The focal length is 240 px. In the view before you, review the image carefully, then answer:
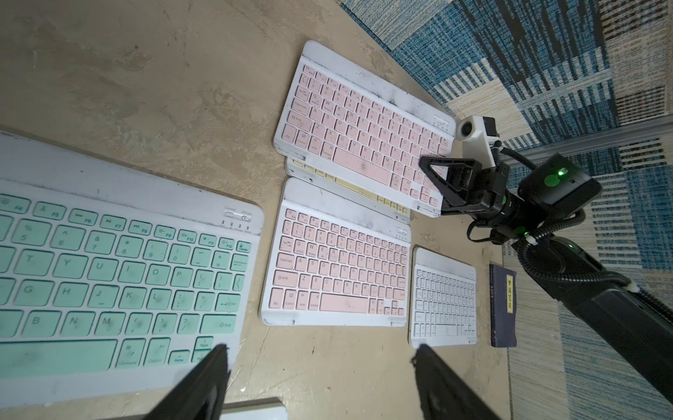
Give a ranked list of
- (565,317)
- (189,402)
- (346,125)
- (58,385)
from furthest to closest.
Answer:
(565,317), (346,125), (58,385), (189,402)

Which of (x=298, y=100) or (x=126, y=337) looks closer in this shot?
(x=126, y=337)

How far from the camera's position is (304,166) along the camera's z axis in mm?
271

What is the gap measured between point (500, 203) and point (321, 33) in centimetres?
31.3

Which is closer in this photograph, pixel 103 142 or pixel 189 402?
pixel 189 402

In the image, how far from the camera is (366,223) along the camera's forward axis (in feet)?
1.058

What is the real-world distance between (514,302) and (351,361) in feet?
1.941

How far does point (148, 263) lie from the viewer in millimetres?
182

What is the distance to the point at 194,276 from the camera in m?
0.199

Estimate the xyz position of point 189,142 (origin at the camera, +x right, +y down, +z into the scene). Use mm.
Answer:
(-120, -51, 205)

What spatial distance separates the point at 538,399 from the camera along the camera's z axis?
1.898ft

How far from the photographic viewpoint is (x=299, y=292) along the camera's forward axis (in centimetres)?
25.5

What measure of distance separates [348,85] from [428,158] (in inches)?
5.86

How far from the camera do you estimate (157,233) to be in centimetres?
18.6

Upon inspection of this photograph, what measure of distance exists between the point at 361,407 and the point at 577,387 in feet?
1.977

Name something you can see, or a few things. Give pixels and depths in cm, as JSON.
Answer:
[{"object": "keypads", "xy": [335, 261], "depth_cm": 28.8}]

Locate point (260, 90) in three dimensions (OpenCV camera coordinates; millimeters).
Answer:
(-71, -113, 248)

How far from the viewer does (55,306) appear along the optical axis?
5.98 inches
